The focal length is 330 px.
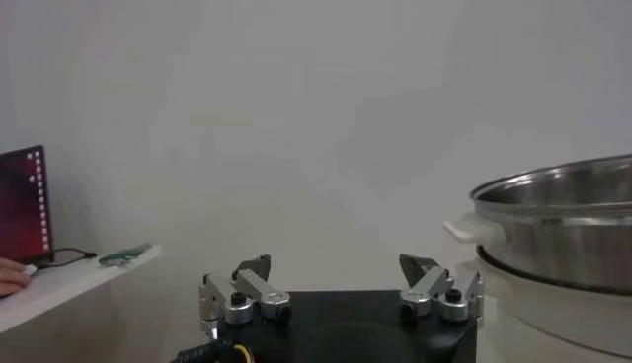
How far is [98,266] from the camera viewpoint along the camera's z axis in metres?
0.506

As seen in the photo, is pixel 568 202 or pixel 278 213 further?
pixel 278 213

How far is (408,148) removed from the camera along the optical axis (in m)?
0.664

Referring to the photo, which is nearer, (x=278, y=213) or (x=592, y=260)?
(x=592, y=260)

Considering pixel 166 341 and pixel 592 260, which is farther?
pixel 166 341

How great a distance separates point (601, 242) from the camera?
24.7cm

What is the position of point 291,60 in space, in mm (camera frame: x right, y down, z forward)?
(-56, -255, 667)

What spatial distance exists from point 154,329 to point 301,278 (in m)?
0.382

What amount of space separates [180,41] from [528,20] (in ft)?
2.308

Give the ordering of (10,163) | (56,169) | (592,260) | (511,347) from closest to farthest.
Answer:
1. (592,260)
2. (511,347)
3. (10,163)
4. (56,169)

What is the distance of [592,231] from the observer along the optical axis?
0.249 meters

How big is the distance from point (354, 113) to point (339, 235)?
0.841 ft

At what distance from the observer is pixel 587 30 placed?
2.004 ft

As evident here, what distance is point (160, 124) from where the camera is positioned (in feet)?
2.334

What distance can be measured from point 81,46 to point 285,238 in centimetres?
62.3

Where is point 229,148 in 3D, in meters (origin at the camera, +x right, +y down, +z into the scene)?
(-0.193, -0.078, 0.700)

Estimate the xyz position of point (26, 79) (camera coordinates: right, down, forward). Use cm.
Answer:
(-67.1, -24.1, 73.6)

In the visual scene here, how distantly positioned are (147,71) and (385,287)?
69.8 cm

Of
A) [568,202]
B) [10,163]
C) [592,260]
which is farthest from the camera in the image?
[10,163]

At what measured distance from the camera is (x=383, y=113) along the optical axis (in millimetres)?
660

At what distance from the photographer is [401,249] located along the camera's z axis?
27.06 inches

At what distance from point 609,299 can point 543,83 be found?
0.522 m

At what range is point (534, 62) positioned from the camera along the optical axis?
2.051 ft
